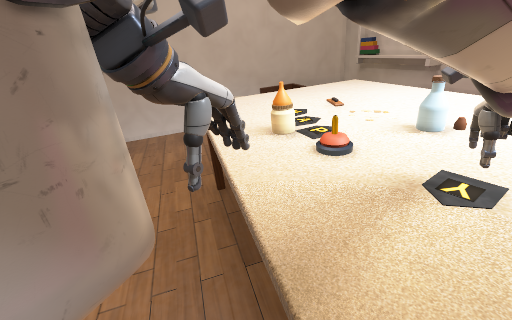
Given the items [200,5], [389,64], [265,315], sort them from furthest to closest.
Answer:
[389,64] → [265,315] → [200,5]

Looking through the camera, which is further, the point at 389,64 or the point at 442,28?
the point at 389,64

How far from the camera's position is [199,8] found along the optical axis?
0.483ft

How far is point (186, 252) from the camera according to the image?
4.757 feet

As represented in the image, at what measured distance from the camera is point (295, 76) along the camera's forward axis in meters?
3.92

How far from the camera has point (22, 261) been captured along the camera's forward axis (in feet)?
0.27

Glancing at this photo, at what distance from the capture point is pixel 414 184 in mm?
597

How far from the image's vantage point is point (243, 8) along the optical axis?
131.45 inches

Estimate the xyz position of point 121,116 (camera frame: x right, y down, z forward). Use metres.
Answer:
(-1.861, -0.602, 3.391)

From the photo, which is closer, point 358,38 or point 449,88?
point 449,88

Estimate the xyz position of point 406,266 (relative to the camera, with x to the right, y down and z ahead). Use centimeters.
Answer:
(24.0, 17.0, 39.1)

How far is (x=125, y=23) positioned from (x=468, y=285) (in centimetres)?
52.6

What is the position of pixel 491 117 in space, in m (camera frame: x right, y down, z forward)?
(0.421, -0.076, 0.438)

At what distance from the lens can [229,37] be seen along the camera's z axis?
3.42 metres

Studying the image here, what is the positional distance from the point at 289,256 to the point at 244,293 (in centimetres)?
88.2

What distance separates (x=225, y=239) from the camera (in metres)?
1.52

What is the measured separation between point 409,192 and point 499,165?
11.51 inches

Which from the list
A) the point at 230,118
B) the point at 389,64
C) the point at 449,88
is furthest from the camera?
the point at 389,64

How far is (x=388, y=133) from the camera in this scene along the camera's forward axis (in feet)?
3.00

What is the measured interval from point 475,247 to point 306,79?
3894 mm

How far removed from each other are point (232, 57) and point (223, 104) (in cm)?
353.7

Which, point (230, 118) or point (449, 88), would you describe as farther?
point (449, 88)

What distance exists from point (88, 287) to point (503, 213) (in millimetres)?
670
